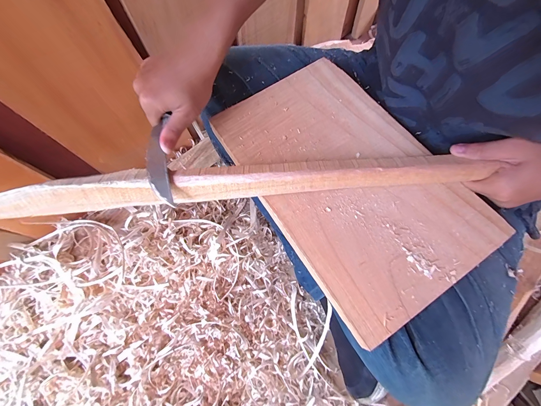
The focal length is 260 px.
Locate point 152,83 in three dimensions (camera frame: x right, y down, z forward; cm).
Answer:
(-12.7, -12.8, 27.4)

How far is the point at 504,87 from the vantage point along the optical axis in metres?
0.215

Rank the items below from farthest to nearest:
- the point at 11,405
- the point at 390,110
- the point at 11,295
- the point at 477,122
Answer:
the point at 11,295 > the point at 11,405 > the point at 390,110 > the point at 477,122

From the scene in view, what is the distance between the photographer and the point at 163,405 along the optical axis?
15.18 inches

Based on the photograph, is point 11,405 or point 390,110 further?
point 11,405

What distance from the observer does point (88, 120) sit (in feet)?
1.237

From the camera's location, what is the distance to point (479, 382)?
243 mm

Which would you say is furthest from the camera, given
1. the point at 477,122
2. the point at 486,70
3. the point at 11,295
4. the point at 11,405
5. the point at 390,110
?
the point at 11,295

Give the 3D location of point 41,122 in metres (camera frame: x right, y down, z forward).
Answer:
(-0.304, -0.107, 0.340)

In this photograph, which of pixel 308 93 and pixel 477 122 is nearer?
pixel 477 122

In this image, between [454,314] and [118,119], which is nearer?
[454,314]

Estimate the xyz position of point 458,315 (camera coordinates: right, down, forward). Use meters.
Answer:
(0.195, 0.116, 0.266)

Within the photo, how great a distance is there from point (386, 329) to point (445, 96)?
24.1cm

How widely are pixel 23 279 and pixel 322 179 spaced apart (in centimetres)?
54.5

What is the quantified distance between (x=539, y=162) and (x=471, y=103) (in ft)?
0.288

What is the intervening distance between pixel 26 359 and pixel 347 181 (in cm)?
56.0

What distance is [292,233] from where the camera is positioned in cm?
28.6

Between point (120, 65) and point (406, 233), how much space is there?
1.387 feet

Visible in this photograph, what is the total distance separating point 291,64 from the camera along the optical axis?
39.7cm

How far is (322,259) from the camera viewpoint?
0.274 m

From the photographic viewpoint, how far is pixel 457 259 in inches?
10.51

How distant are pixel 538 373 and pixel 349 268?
0.411m

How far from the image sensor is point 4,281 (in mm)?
474
